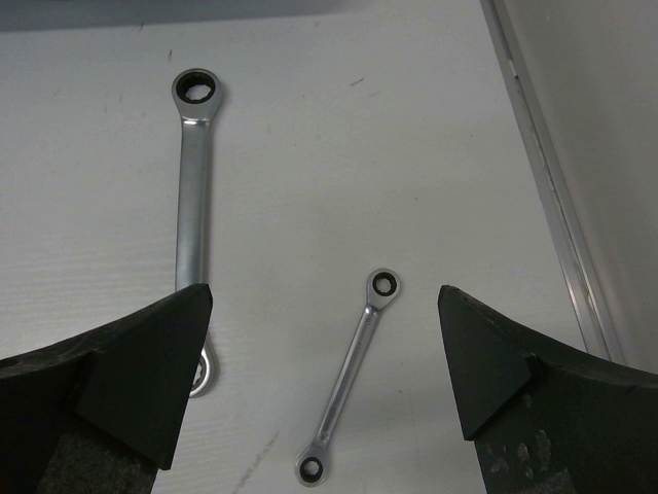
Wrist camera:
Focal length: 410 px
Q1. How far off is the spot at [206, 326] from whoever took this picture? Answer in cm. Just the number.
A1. 14.6

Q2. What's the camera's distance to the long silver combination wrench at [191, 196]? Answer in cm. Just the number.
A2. 27.8

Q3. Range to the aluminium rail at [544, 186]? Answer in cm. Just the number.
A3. 31.3

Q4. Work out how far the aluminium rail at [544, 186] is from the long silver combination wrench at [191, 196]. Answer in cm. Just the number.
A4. 26.4

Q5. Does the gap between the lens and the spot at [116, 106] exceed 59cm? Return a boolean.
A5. false

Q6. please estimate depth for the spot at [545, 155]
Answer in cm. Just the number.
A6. 35.5

